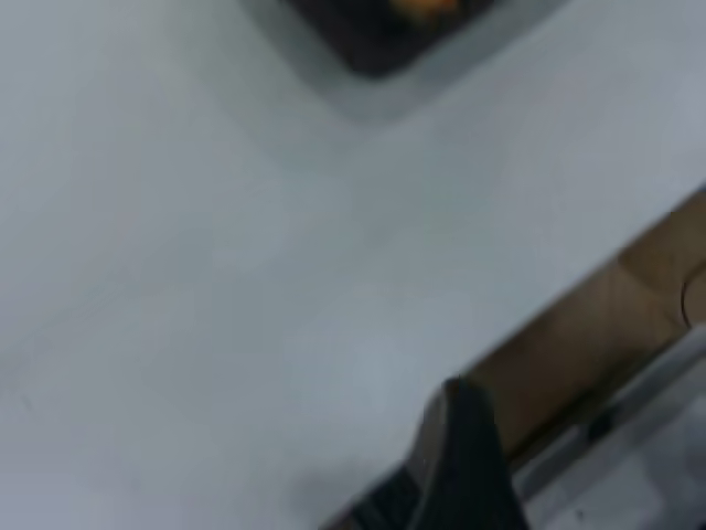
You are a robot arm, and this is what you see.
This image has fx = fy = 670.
I'd like the distance from the camera to the basket near x=375, y=33. (in inches)
Answer: about 20.5 inches
How far from the camera would you say the surface at x=288, y=41 is? (in inches)
Answer: about 21.8 inches
I'd like the distance from the camera to the surface at x=84, y=451. (in inches)
Answer: about 18.6 inches
distance camera the surface at x=146, y=189
(in inches)
Answer: about 20.5 inches
Give me the range from the camera to the surface at x=332, y=199. (in inches)
Answer: about 20.6 inches
Which is nearest the camera out of the surface at x=598, y=52 and the surface at x=10, y=422?
Answer: the surface at x=10, y=422
How far does the surface at x=137, y=393 lie from the point of view of this shot? (in inches)
Answer: about 19.1 inches
